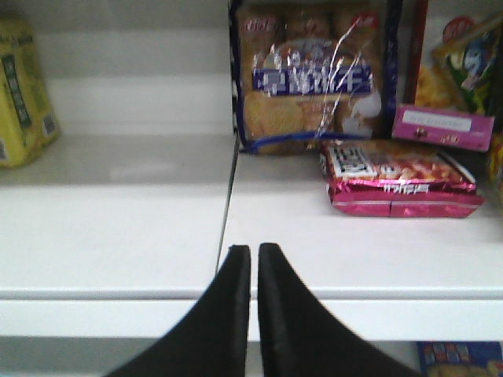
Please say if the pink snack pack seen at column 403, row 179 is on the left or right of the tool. right
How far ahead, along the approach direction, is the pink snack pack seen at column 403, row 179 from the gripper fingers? approximately 19.8 centimetres
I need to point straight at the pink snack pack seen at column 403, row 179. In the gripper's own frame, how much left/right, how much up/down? 13.0 centimetres to the right, 4.7 centimetres down
